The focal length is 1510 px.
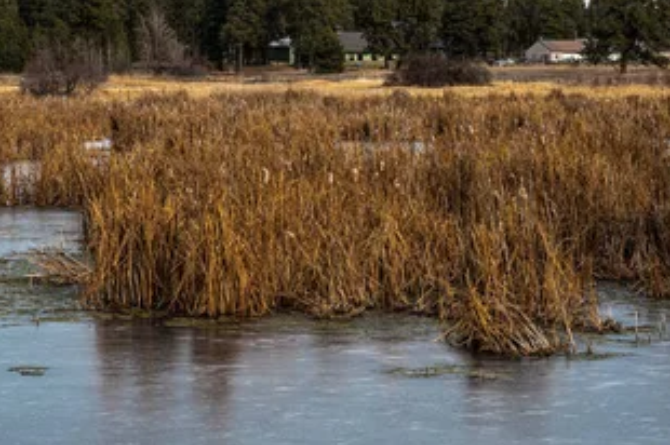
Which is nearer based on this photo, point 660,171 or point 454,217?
point 454,217

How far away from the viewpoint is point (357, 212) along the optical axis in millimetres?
13577

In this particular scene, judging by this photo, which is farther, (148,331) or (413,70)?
(413,70)

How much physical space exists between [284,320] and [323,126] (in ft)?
44.6

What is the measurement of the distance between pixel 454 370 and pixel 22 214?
11.1 m

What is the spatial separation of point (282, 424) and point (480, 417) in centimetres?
112

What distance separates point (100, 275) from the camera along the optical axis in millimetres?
12530

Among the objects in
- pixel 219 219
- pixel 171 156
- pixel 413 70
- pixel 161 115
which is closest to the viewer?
pixel 219 219

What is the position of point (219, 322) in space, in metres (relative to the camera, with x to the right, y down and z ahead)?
(-0.90, 0.78, 11.79)

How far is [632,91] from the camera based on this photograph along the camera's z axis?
57.2 m

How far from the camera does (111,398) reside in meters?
9.02

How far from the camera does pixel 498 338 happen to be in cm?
1058

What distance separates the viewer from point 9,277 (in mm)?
14059

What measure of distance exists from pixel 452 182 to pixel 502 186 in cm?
162

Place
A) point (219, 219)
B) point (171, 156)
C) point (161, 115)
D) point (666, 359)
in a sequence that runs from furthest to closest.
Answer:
point (161, 115) > point (171, 156) > point (219, 219) > point (666, 359)

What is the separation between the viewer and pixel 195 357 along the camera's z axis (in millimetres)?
10298

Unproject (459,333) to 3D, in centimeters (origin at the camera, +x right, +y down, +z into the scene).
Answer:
(90, 81, 1101)

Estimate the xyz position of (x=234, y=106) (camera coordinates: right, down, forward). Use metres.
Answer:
(-2.44, -2.80, 36.50)

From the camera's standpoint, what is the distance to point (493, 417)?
853 centimetres

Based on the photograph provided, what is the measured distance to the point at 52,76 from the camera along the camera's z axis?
5666cm

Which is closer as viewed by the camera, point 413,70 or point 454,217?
point 454,217

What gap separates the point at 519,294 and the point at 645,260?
3003 mm

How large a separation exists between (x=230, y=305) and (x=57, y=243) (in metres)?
5.00
